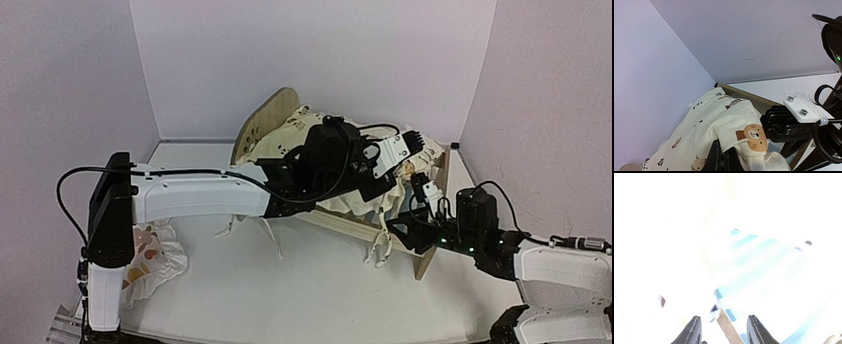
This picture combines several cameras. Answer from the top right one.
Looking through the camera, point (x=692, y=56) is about 69cm away.
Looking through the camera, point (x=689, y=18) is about 50cm away.
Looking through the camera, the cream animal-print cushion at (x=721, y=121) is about 11cm away.
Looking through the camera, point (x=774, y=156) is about 8cm away.
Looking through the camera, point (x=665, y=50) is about 57cm away.
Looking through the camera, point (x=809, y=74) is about 42cm away.
